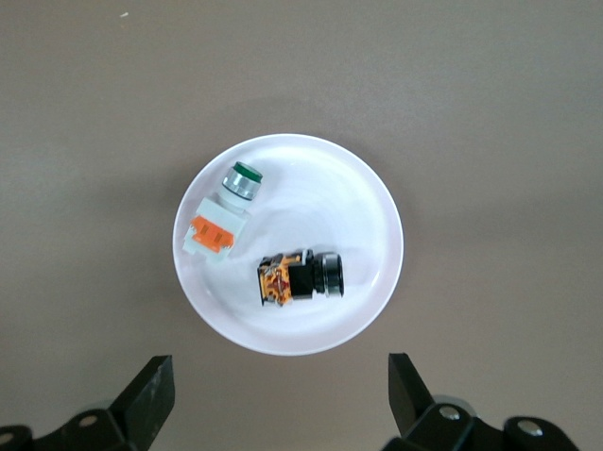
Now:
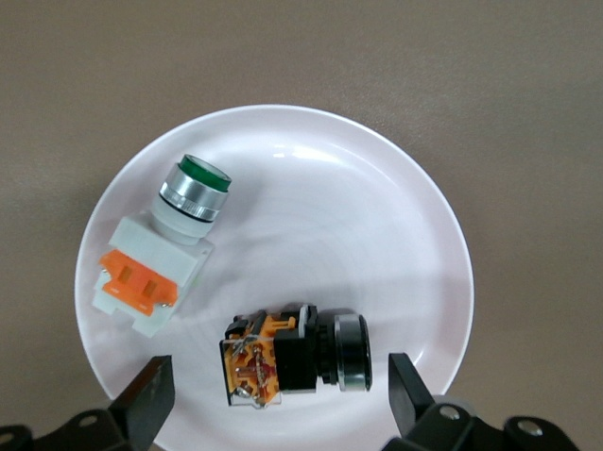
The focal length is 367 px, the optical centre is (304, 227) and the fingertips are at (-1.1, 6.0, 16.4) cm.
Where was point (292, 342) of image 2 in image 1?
[298, 267]
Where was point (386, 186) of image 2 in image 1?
[353, 179]
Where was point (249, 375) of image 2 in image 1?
[274, 287]
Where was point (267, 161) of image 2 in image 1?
[283, 164]
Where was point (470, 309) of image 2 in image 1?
[401, 252]
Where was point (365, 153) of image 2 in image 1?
[340, 160]
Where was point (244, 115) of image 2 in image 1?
[270, 139]
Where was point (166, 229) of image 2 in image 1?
[227, 204]
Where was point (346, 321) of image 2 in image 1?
[329, 258]
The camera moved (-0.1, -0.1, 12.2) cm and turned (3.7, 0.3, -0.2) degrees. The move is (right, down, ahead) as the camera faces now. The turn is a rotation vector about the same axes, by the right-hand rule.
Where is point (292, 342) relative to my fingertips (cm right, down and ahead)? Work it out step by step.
Same point in image 1: (298, 267)
Lens distortion: small
Corrected for the turn = (298, 267) rotated by (-3.7, -0.3, 0.2) degrees = (296, 291)
Shift in y = 291 - 342 = -51 px
Pixels from centre = 291 - 227 = 64 px
Depth = (focal length * move down - pixels from centre * move ahead) / shift = (367 * (-0.1) - 64 * 12.2) / (-51) = (-36.7 - 780.8) / (-51) = -817.5 / (-51) = 16.0 cm
Right of the camera = (x - centre x) * depth / focal length = (292 - 304) * 16.0 / 367 = -0.5 cm
Down from the camera = (y - centre y) * depth / focal length = (342 - 227) * 16.0 / 367 = 5.0 cm
From the fingertips = (right, down, depth) - fingertips = (-0.5, 5.0, 16.0) - (-1.1, 6.0, 16.4) = (0.6, -1.0, -0.4) cm
Between the fingers? yes
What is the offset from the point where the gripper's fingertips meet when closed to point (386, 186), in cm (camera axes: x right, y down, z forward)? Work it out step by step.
Same point in image 1: (353, 179)
Lens distortion: small
Corrected for the turn = (353, 179) rotated by (-3.7, -0.3, 0.2) degrees = (351, 203)
Shift in x = 351 - 386 = -35 px
Pixels from centre = 351 - 304 = 47 px
Depth = (focal length * move right - pixels from centre * move ahead) / shift = (367 * (-0.1) - 47 * 12.2) / (-35) = (-36.7 - 573.4) / (-35) = -610.1 / (-35) = 17.4 cm
Right of the camera = (x - centre x) * depth / focal length = (386 - 304) * 17.4 / 367 = 3.9 cm
Down from the camera = (y - centre y) * depth / focal length = (186 - 227) * 17.4 / 367 = -1.9 cm
From the fingertips = (right, down, depth) - fingertips = (3.9, -1.9, 17.4) - (-1.1, 6.0, 16.4) = (5.0, -7.9, 1.0) cm
Between the fingers? no
